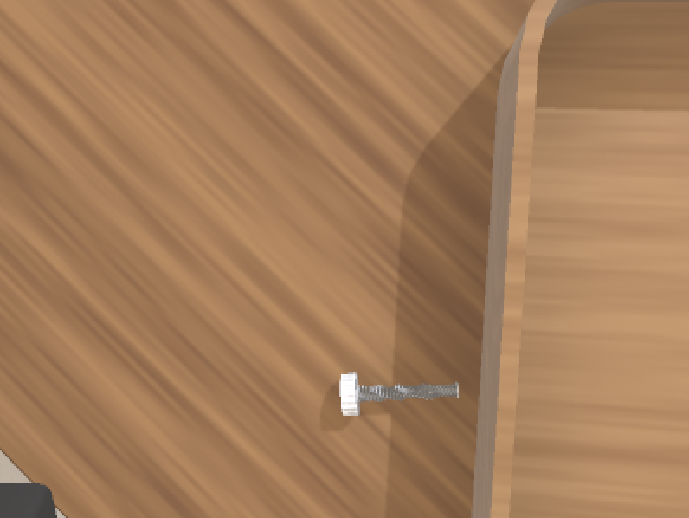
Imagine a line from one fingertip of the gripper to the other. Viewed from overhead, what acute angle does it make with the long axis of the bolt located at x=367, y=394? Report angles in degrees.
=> 4
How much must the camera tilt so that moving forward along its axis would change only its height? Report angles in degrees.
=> 6
